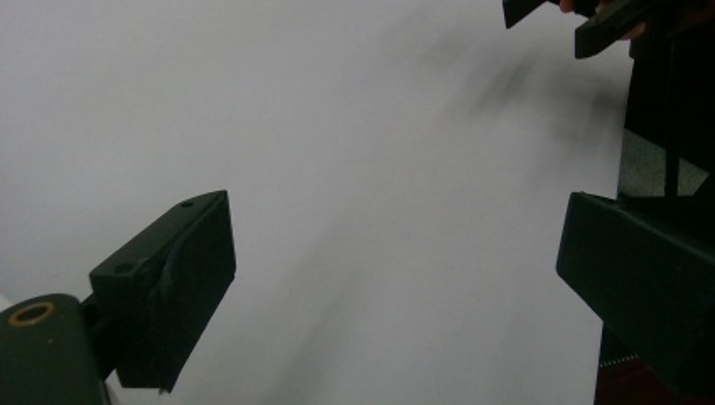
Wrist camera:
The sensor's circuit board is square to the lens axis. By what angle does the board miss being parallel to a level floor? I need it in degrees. 39
